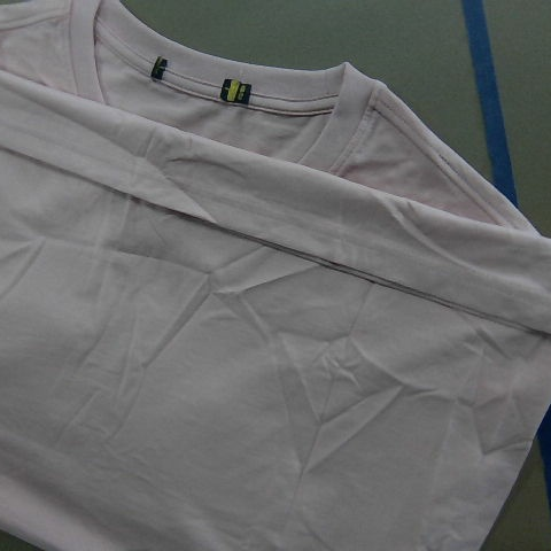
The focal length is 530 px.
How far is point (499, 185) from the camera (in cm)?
27.7
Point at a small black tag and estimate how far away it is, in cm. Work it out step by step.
Position in the image: (234, 92)
Endpoints: (222, 89), (249, 93)
Size in the image = sqrt((249 - 222)^2 + (93 - 89)^2) = 27 px
Real size: about 1.6 cm
Distance from the camera = focal length * real size / size in the image = 530 * 1.6 / 27 = 31.4 cm
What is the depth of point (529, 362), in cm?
28.0
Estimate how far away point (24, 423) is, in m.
0.346
